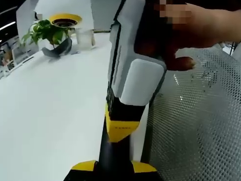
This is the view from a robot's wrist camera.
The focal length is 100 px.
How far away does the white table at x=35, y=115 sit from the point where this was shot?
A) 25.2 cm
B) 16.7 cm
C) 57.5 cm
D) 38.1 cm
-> B
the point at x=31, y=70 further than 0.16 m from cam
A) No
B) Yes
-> B
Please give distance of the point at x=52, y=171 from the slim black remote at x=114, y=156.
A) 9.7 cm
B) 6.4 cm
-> A
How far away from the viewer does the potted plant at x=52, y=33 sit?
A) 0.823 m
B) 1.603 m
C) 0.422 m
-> C
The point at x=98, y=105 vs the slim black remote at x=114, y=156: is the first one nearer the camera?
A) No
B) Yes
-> A
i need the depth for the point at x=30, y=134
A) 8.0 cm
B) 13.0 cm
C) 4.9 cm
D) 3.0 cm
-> B
